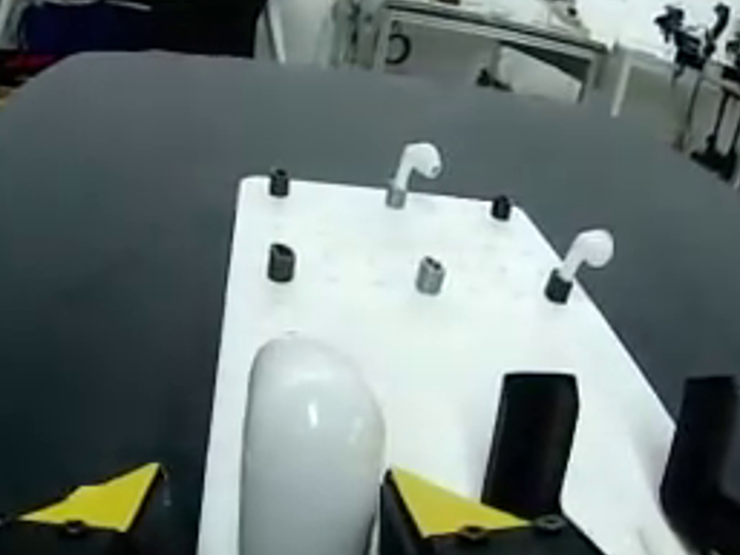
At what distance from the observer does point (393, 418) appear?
18.0 centimetres

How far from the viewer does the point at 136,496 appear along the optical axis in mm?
93

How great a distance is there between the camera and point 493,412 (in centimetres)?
19.1

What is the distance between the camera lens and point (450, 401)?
0.19 meters

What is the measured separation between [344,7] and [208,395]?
8.848 feet

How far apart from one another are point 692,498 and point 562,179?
0.33m

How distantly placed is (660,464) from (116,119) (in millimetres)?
392

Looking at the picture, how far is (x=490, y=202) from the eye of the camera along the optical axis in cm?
34.9

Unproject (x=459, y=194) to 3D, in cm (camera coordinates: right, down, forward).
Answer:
(5.6, -5.1, 37.0)

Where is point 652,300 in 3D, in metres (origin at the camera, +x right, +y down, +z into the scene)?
(0.149, 0.013, 0.295)

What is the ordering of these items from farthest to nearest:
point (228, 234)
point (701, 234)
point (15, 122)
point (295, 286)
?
point (701, 234), point (15, 122), point (228, 234), point (295, 286)

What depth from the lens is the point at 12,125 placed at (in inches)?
14.16

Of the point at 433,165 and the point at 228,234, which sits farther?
the point at 433,165

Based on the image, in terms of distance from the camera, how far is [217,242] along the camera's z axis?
0.877 feet

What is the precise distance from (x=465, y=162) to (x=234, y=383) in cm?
29.4

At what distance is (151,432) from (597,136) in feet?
1.86

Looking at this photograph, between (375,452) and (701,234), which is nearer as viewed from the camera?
(375,452)

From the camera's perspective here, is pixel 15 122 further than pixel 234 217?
Yes

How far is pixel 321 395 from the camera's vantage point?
0.316ft

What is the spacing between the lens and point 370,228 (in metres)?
0.29

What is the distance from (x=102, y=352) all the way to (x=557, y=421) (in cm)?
14.4

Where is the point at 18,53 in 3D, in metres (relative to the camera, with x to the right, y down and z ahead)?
(-1.516, -0.985, 2.206)

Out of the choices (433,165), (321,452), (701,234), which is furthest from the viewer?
(701,234)
